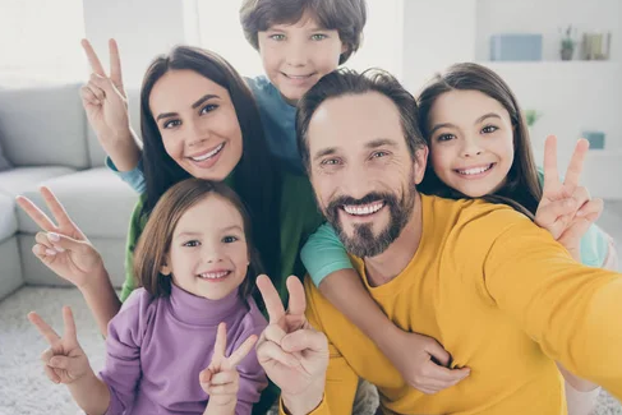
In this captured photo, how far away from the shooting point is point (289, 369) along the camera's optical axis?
2.89 ft

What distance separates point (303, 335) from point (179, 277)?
0.36m

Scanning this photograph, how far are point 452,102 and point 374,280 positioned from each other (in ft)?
1.33

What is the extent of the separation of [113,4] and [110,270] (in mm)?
2716

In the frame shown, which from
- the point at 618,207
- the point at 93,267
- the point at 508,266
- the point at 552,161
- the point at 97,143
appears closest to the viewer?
the point at 508,266

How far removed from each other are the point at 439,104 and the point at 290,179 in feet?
1.44

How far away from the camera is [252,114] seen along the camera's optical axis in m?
1.26

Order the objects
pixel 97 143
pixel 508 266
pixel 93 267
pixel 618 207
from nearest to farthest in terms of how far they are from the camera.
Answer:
pixel 508 266, pixel 93 267, pixel 97 143, pixel 618 207

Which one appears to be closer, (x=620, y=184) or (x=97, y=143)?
(x=97, y=143)

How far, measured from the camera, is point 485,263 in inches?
34.2

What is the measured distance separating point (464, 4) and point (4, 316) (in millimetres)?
3797

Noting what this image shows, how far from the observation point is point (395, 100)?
101 centimetres

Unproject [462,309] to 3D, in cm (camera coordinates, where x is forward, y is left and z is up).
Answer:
(94, -27, -18)

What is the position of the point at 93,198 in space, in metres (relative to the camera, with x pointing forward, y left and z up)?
(2.48, 1.04, 0.04)

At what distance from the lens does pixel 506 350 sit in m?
0.94

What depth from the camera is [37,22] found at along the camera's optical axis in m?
4.47

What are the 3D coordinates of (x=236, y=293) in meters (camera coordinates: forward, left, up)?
(1.13, 0.16, -0.18)

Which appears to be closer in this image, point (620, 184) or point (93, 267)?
point (93, 267)

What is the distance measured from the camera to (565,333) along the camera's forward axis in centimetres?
66

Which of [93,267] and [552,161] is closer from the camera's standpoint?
[552,161]

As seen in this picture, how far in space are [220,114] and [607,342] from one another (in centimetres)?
90

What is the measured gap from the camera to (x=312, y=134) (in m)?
1.01

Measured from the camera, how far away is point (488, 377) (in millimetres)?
953
